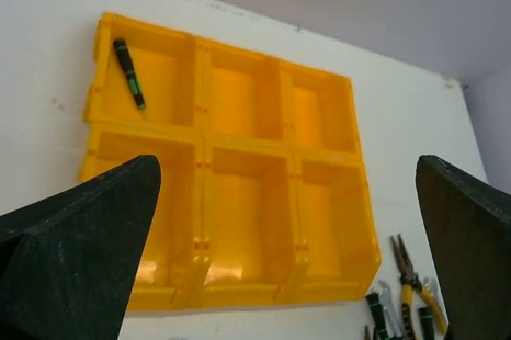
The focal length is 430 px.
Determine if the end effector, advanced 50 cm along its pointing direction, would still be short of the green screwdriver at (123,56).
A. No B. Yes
A
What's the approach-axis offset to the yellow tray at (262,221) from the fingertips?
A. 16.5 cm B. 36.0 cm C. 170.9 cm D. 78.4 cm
A
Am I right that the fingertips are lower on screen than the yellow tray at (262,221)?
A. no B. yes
A
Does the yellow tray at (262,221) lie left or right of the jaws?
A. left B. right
A
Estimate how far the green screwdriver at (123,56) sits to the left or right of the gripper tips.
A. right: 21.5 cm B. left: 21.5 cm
B
